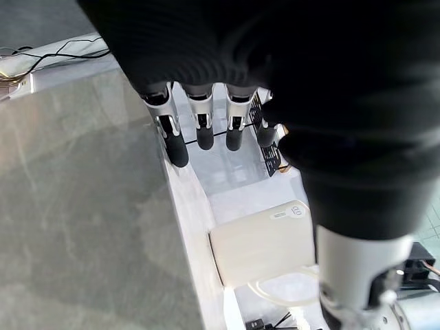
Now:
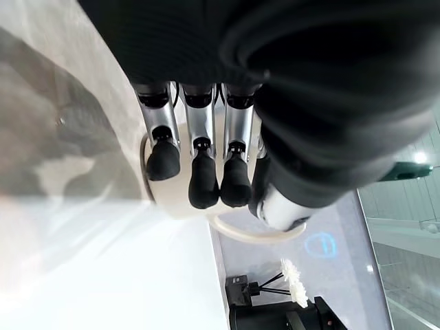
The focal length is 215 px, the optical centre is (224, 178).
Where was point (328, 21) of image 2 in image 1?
on the gripper
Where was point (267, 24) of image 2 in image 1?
on the gripper
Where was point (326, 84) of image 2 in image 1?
on the gripper
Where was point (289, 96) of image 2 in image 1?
on the gripper
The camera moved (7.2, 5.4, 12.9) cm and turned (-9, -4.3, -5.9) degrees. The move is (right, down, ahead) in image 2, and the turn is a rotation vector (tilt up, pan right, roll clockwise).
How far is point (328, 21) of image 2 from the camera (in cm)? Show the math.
Same point in image 1: it moves with the camera, so can't triangulate
Depth ≈ 3.9 cm
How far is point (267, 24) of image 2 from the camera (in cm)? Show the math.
Same point in image 1: it moves with the camera, so can't triangulate
Depth ≈ 4.5 cm
